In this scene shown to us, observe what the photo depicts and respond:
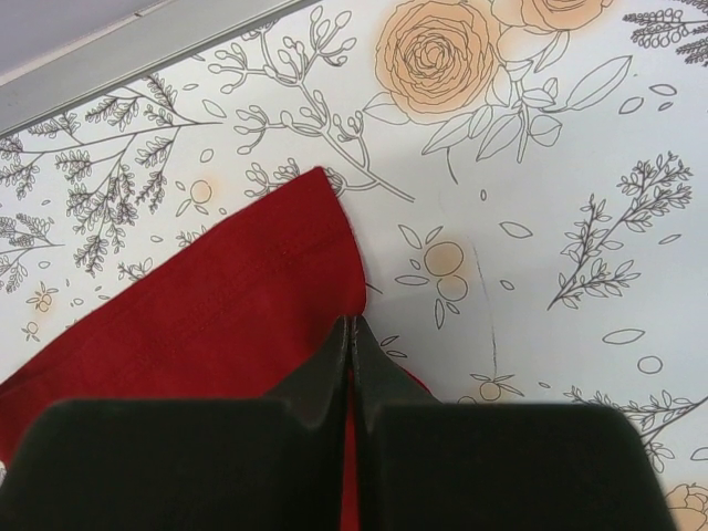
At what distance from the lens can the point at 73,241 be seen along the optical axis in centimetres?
18.4

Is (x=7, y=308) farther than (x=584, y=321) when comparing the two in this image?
Yes

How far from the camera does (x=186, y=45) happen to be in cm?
17.0

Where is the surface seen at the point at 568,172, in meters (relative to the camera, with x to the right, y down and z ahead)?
(0.065, -0.030, 0.131)

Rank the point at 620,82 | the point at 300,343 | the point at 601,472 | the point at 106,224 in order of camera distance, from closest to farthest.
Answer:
1. the point at 601,472
2. the point at 620,82
3. the point at 300,343
4. the point at 106,224

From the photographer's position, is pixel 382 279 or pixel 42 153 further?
pixel 42 153

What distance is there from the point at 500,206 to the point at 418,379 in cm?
6.4

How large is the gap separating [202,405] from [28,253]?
20.8 cm

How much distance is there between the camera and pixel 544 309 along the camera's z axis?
0.137 meters

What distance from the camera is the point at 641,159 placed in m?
0.126

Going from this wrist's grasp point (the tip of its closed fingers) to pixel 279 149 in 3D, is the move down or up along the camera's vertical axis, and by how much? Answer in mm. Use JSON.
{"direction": "up", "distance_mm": 62}

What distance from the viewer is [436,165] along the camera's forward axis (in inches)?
5.57

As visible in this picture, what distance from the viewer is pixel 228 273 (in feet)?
0.537

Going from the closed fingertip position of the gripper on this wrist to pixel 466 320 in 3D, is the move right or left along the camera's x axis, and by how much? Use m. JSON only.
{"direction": "right", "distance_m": 0.038}

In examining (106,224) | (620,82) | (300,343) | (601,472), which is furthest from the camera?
(106,224)

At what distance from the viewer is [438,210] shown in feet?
0.468

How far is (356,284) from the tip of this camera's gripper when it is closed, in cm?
1.4

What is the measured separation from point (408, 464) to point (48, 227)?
0.692 ft

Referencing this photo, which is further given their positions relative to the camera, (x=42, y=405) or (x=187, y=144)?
(x=42, y=405)

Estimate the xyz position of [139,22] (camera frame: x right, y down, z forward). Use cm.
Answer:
(-9.0, -10.4, 18.0)

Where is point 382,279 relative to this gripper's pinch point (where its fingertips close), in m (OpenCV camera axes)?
(0.011, -0.016, 0.001)

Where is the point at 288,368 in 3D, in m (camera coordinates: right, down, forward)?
(-0.024, 0.036, 0.159)

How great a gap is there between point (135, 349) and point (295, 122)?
11.2cm

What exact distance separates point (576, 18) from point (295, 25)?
8.9 centimetres

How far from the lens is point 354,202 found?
5.90 inches

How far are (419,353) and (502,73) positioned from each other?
3.69 inches

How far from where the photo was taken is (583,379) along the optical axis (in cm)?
13.6
